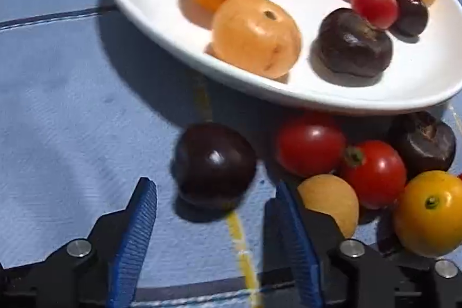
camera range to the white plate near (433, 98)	12 centimeters.
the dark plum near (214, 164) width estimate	3 centimeters.
